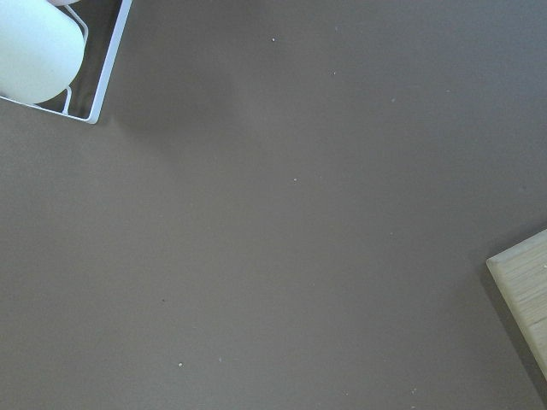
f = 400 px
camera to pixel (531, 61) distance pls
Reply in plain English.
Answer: Looking through the camera, pixel (531, 61) is about 14 inches away.
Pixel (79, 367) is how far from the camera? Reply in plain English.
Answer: From the look of it, pixel (79, 367) is 14 inches from the camera.
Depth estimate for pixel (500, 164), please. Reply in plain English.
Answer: Pixel (500, 164) is at a depth of 14 inches.
